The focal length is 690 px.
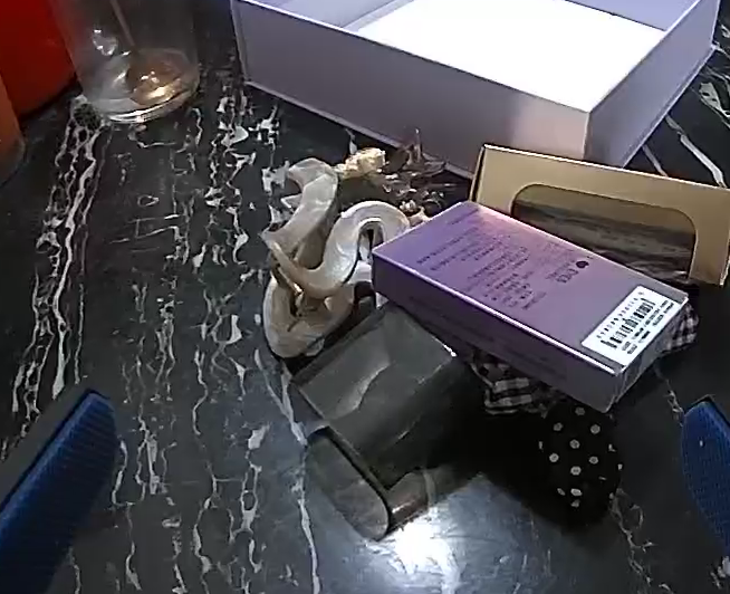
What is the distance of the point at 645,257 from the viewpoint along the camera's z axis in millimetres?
237

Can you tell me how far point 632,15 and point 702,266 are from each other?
0.274 m

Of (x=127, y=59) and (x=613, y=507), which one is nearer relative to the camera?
(x=613, y=507)

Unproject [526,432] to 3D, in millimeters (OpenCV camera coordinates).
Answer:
(52, 45, 218)

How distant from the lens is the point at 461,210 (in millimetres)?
237

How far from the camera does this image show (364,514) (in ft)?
0.703

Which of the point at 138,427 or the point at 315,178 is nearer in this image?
the point at 138,427

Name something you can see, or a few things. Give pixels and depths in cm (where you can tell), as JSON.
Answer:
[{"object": "pale twisted shell-like ornament", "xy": [323, 243], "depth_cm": 25.8}, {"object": "lilac gift box", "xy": [473, 31], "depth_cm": 42.1}, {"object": "dark glassy block", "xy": [384, 422], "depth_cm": 20.0}, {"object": "kraft window box", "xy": [607, 216]}, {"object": "barcode", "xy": [625, 326], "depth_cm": 18.1}]

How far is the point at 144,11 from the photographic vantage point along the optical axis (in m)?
0.331

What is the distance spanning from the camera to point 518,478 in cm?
21.8

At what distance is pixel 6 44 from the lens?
354 millimetres

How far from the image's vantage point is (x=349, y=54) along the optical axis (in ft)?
1.066

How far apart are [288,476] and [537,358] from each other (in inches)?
3.72

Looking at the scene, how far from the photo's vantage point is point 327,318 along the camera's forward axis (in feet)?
0.771

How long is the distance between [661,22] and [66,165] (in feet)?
1.287

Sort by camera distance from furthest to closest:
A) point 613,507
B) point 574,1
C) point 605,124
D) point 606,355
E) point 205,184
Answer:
point 574,1
point 205,184
point 605,124
point 613,507
point 606,355

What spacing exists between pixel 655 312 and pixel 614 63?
260mm

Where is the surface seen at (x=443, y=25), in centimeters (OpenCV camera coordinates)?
(5.3, -18.1, 43.2)
